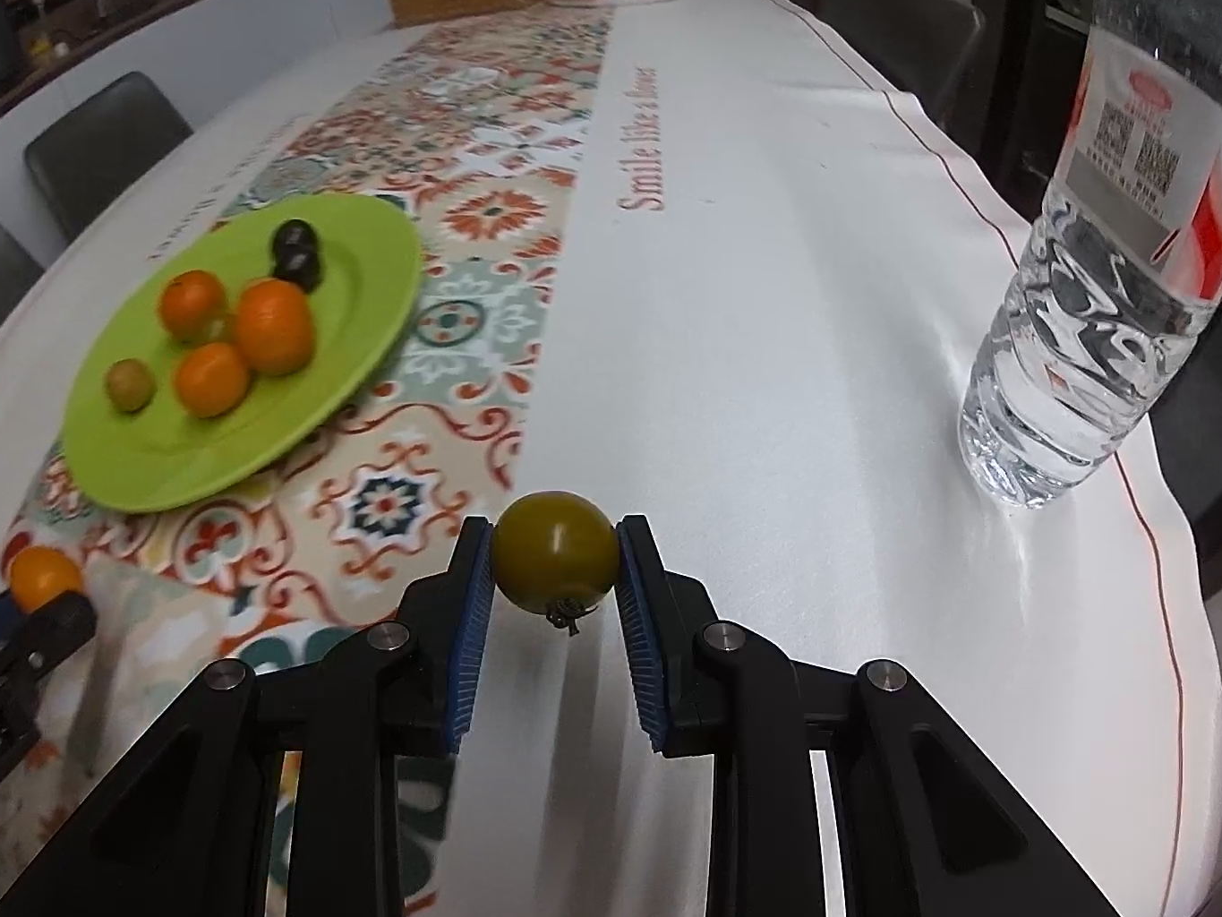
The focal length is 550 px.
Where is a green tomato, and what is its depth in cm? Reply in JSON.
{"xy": [553, 548], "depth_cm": 10.2}
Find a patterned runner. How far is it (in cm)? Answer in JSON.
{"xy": [468, 132], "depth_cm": 38.5}
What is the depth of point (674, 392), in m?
0.197
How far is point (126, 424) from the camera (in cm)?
21.4
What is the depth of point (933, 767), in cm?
4.6
